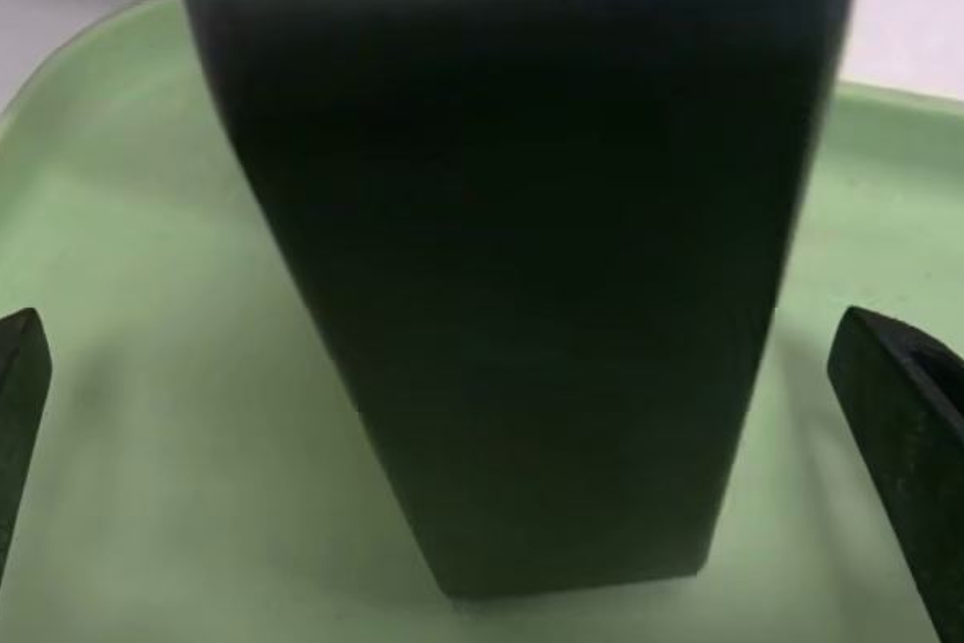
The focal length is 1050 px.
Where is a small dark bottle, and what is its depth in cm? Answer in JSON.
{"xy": [513, 196], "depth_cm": 6.4}
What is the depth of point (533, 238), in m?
0.068
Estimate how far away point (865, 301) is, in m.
0.150
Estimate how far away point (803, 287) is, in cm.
15.3
